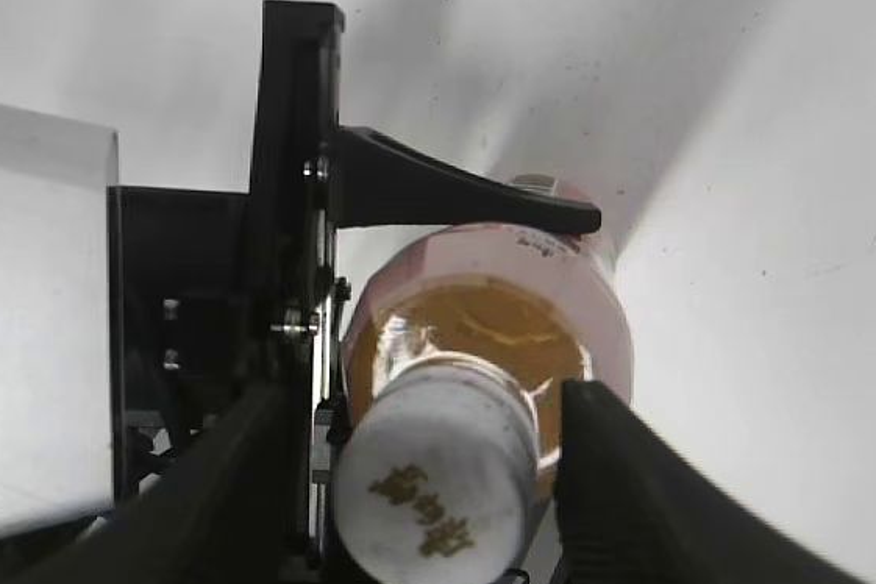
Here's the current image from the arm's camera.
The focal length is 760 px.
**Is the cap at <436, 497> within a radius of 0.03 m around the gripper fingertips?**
yep

